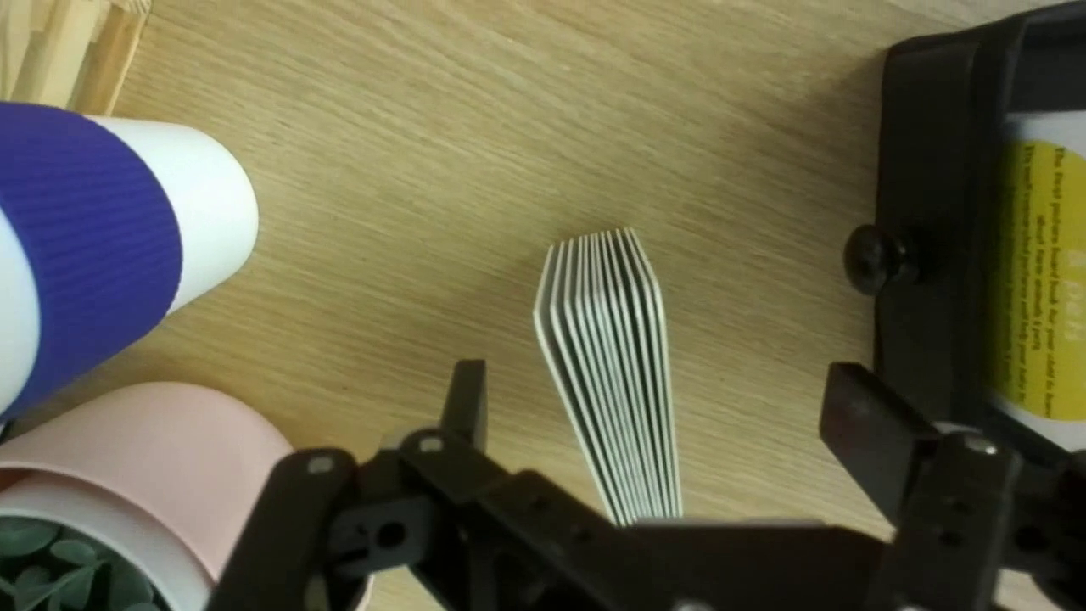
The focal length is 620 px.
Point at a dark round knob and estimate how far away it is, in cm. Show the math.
Location: (880, 261)
Opposite edges: (863, 225), (887, 282)
Span in pixels = sqrt((887 - 863)**2 + (282 - 225)**2) = 62 px
Physical span ~ 2.0 cm
Depth = focal length * physical span / span in pixels = 620 * 2.0 / 62 = 20.0 cm
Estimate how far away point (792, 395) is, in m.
0.262
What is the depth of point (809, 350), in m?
0.256
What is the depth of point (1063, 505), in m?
0.110
